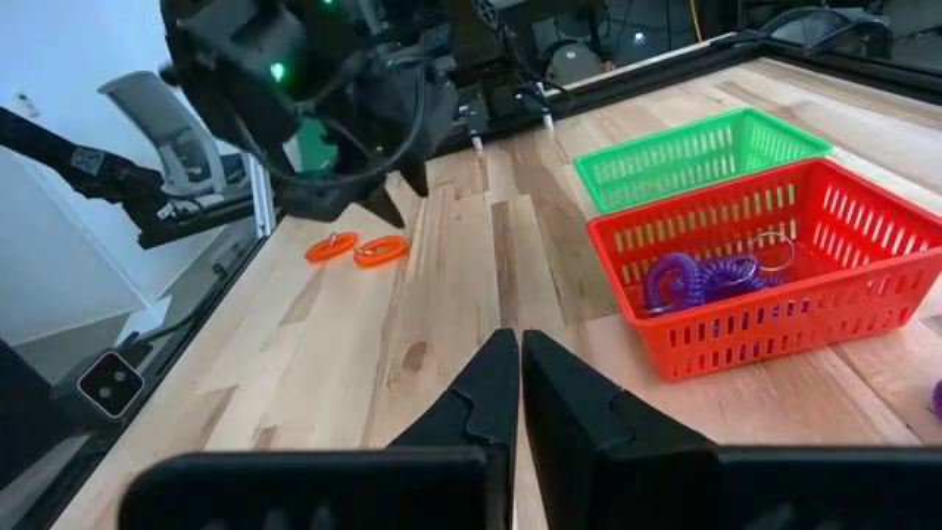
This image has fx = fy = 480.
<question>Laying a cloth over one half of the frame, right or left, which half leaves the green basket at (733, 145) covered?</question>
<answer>right</answer>
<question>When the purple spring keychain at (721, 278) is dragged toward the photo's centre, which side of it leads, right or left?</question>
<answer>left</answer>
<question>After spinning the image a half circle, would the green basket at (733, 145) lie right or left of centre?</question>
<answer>left</answer>
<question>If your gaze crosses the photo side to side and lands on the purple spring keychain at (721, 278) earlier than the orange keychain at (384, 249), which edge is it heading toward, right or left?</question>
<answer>left</answer>
